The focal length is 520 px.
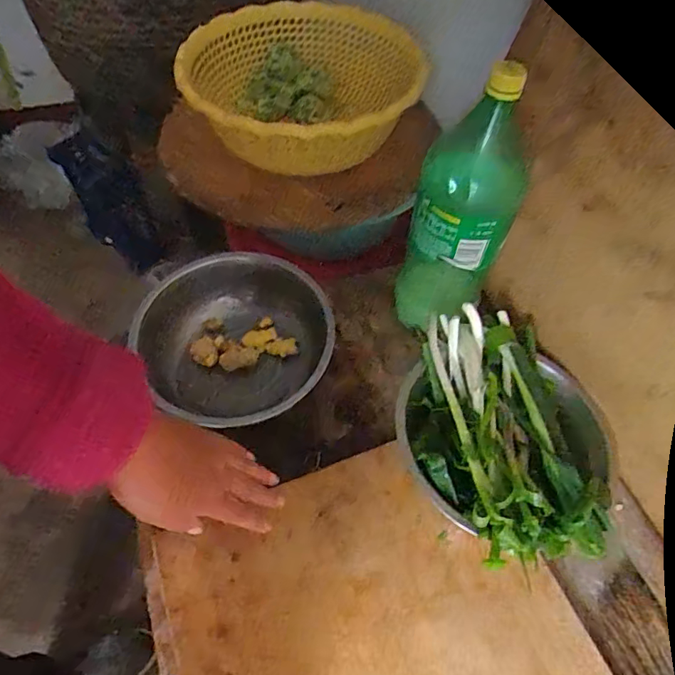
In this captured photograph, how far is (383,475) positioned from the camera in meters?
0.549

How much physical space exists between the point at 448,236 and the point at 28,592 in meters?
1.153

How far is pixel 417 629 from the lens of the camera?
0.477 m

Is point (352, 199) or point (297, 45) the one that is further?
point (297, 45)

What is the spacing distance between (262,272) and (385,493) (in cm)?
30.8

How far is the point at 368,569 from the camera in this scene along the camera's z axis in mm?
505

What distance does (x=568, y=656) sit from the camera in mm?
464

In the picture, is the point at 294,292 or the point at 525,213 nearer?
the point at 525,213

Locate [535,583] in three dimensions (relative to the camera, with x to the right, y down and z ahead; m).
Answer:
(0.186, 0.231, 0.489)

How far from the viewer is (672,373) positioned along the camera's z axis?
1.603ft

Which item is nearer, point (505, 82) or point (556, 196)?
point (505, 82)

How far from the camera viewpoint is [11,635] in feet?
3.415

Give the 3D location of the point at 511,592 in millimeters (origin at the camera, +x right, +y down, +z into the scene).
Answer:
(165, 241, 493)

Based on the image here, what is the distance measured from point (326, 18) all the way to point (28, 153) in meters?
1.134

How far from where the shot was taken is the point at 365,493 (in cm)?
53.9

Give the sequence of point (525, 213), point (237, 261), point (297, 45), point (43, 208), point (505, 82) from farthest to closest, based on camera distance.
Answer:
point (43, 208) > point (297, 45) > point (237, 261) > point (525, 213) > point (505, 82)

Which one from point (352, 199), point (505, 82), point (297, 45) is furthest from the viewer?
point (297, 45)

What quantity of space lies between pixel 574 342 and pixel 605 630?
0.957ft

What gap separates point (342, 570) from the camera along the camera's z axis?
50.4 centimetres

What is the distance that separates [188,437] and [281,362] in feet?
0.751

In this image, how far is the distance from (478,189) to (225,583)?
0.439m

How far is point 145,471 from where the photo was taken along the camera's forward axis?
16.81 inches

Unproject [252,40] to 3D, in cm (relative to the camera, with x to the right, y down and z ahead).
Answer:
(-14.9, -51.9, 90.9)
